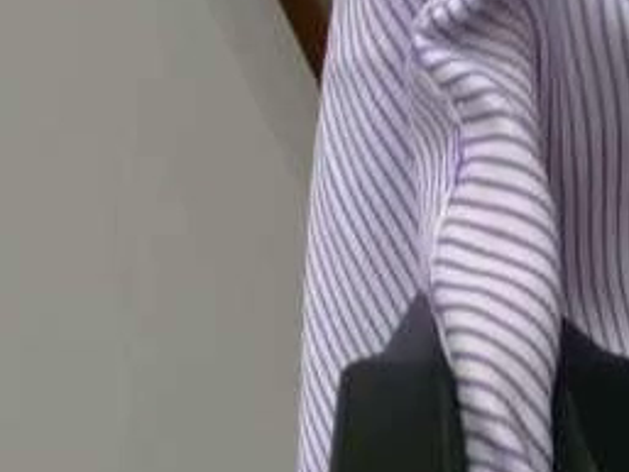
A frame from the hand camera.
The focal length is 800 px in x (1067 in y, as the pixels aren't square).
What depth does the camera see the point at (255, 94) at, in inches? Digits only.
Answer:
35.8
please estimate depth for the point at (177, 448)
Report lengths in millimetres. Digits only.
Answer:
705
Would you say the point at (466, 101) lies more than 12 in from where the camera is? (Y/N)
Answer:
N
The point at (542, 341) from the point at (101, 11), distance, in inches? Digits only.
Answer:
28.0
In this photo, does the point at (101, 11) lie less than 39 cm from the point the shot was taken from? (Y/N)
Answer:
N
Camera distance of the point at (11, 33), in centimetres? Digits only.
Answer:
68.6
